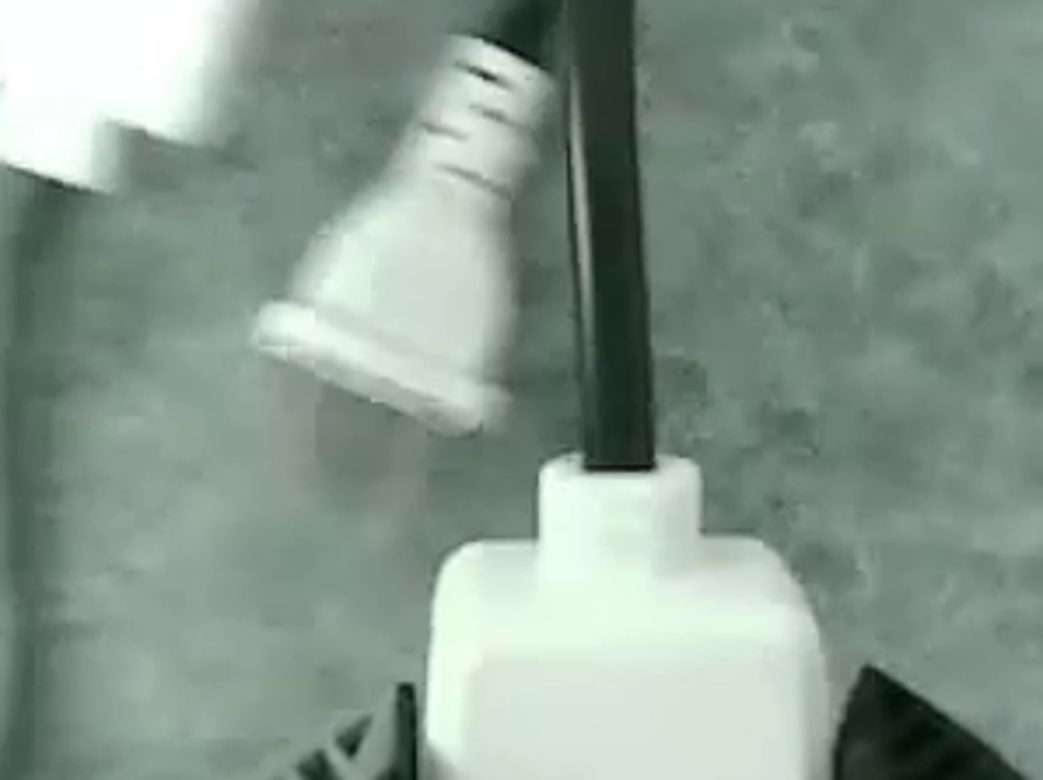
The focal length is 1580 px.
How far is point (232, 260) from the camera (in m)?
0.169
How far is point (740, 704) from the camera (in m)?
0.105
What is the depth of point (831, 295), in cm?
17.5
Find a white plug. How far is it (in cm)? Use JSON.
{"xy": [397, 316], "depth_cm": 16.0}
